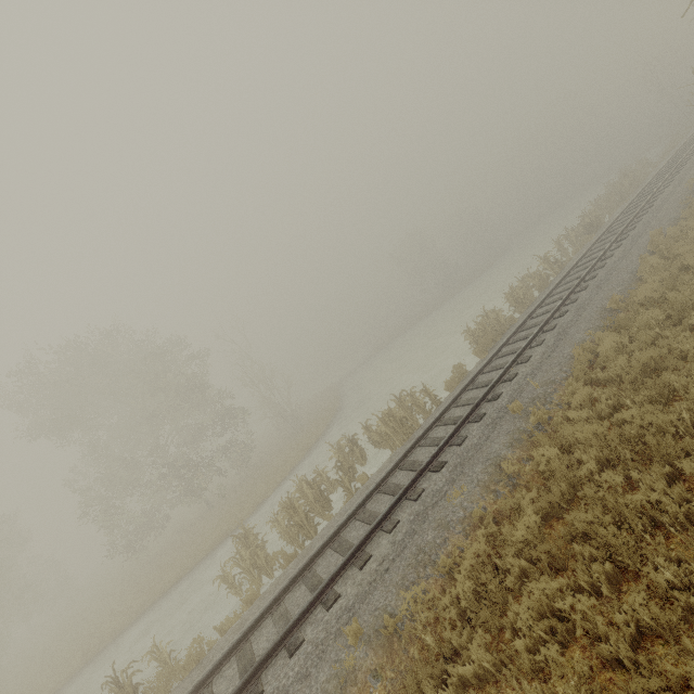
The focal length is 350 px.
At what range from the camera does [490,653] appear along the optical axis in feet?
16.1

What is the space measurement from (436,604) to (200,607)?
41.9 feet

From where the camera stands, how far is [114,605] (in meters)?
21.6

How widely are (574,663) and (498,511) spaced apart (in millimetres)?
2924

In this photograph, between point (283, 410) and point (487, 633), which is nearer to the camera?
point (487, 633)

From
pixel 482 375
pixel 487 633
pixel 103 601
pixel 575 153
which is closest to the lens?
pixel 487 633

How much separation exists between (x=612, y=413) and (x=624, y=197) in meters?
27.3

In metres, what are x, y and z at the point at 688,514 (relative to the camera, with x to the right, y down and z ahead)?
(4.64, 2.28, 4.72)

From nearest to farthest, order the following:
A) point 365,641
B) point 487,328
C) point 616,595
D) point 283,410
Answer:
1. point 616,595
2. point 365,641
3. point 487,328
4. point 283,410

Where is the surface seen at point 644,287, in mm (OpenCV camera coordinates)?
(9047, -1796, 10547)

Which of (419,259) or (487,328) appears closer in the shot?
(487,328)

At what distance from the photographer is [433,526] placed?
7.46 metres

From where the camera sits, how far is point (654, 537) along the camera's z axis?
16.2ft

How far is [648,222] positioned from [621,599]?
703 inches

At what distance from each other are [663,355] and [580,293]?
6822mm

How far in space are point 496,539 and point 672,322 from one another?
7407 mm

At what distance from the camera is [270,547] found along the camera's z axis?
14.7 m

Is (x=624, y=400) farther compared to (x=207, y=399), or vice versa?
(x=207, y=399)

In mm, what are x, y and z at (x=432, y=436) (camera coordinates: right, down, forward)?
(2737, 2876, 11156)

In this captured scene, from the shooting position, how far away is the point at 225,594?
44.5 feet
